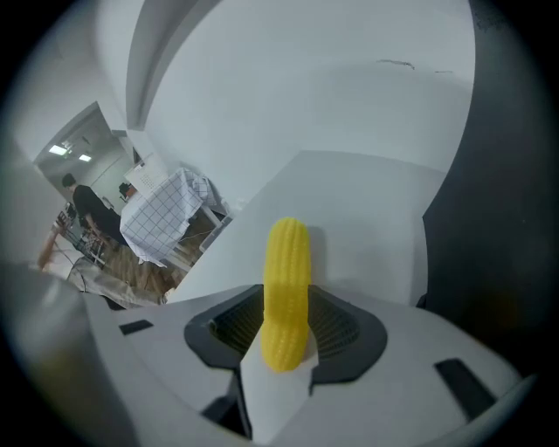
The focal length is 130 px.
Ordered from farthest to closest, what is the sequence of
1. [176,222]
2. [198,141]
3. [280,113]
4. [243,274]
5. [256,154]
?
1. [176,222]
2. [198,141]
3. [256,154]
4. [280,113]
5. [243,274]

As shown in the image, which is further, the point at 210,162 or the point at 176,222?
the point at 176,222

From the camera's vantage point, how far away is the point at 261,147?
45.1 cm

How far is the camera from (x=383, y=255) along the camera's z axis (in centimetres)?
13.6

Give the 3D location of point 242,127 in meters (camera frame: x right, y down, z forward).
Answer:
(-0.154, -0.352, 0.417)

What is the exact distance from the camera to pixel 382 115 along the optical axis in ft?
0.656

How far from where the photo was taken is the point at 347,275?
0.136 m

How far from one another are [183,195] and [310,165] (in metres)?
0.949

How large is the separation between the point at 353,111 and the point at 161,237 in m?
1.196

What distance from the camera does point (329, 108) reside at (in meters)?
0.250

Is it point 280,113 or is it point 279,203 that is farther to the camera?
point 280,113

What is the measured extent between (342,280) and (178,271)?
1.556 metres

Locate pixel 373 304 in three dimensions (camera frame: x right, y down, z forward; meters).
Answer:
(0.093, 0.085, 0.109)

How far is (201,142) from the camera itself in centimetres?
60.3

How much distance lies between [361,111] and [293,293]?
1.217 ft

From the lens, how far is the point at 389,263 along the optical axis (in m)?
0.128

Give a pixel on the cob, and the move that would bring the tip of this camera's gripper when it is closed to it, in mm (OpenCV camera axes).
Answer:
(286, 292), offset (10, 10, 3)

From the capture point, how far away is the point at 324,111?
0.857ft
